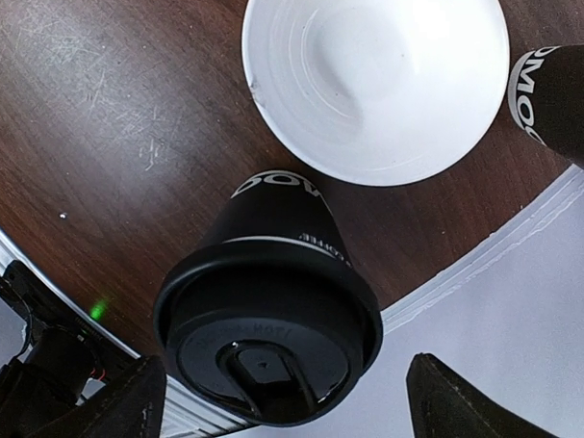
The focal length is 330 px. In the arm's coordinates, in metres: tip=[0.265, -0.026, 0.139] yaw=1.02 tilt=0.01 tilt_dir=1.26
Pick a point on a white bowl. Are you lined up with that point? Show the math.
White bowl: pixel (377, 74)
Spot straight below the gripper: (285, 367)
Error right in the image ≈ 0.055 m
Error up in the image ≈ 0.085 m
Image right, in the arm's axes = (cos(yaw), sin(yaw)) = (cos(1.02), sin(1.02)) = (0.523, 0.852)
Image up, in the arm's axes = (-sin(yaw), cos(yaw)) = (-0.852, 0.523)
Move = error right × image right + error up × image up = 0.055 × (0.523, 0.852) + 0.085 × (-0.852, 0.523) = (-0.044, 0.091) m
New position = tip + move = (0.265, -0.026) + (-0.044, 0.091) = (0.221, 0.065) m
Distance to move = √((-0.044)² + 0.091²) = 0.101 m
Lined up (within 0.02 m)? 0.101 ≥ 0.02, so no
